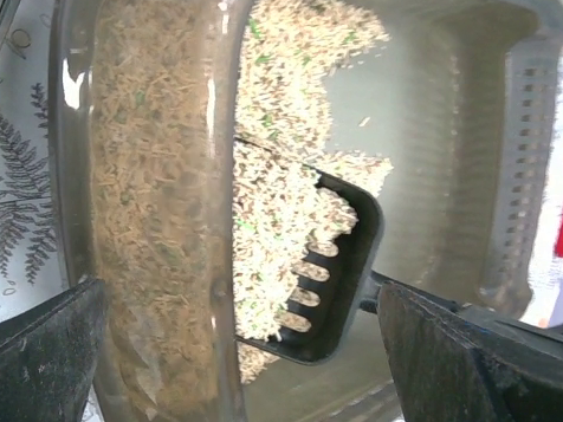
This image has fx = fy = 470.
Q1. does the surface at [10, 106] sit further than 0.1 metres away from the lens
Yes or no?
A1. yes

Q2. does the black slotted scoop at [334, 267] sit further than 0.5 metres away from the lens
Yes or no?
A2. no

Q3. does the surface at [198, 350] sit further than 0.07 metres away from the lens
Yes or no?
A3. yes

Q4. does the surface at [141, 318] sit further than 0.08 metres away from the lens
Yes or no?
A4. yes

Q5. does the surface at [58, 344] sit further than 0.046 metres away from the lens
Yes or no?
A5. yes

Q6. does the surface at [174, 80] sit further than 0.06 metres away from the lens
Yes or no?
A6. yes

Q7. Give me the range from the camera to the surface at [96, 112]. (in meters) Just the number.
A7. 0.150

